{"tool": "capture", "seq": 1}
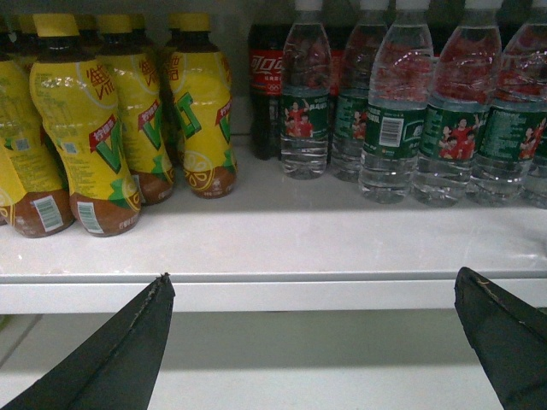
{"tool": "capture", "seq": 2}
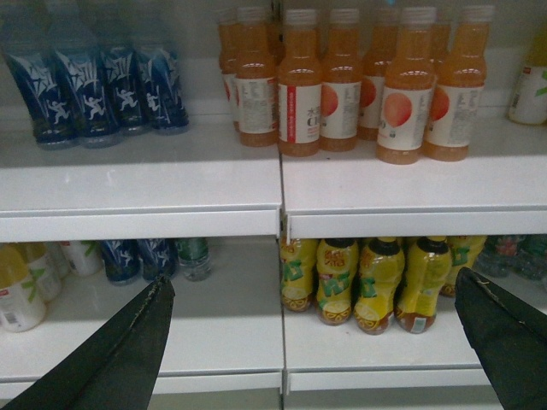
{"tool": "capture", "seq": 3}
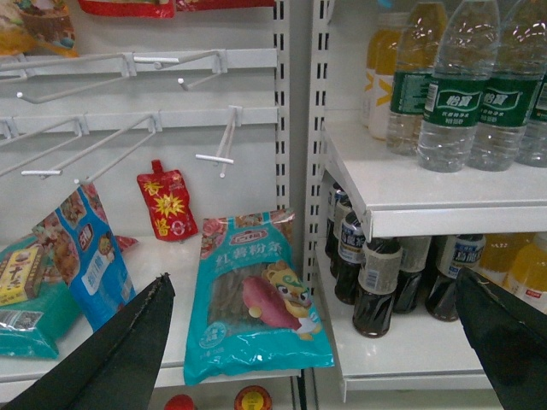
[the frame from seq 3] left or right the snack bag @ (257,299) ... left
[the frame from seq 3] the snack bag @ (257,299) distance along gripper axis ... 31 centimeters
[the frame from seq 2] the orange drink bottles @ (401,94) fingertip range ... 42 centimeters
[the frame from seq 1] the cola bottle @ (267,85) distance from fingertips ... 42 centimeters
